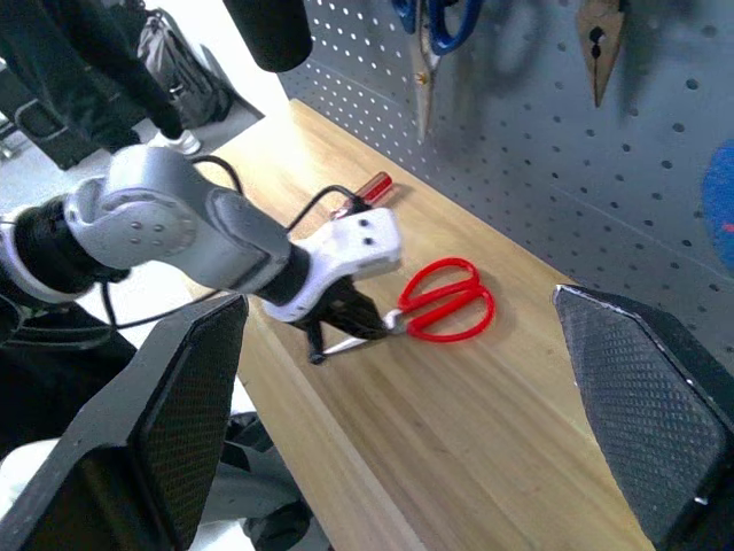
The distance between the lens and the surface at [282, 447] is 37.8 centimeters.
The distance between the camera and the surface at [695, 261] comes out to 28.8 centimeters.
Weighing the surface at [325, 271] against the surface at [615, 103] for camera distance, the nearer is the surface at [615, 103].
Depth comparison of the surface at [499, 515] and the surface at [575, 338]: the farther is the surface at [499, 515].
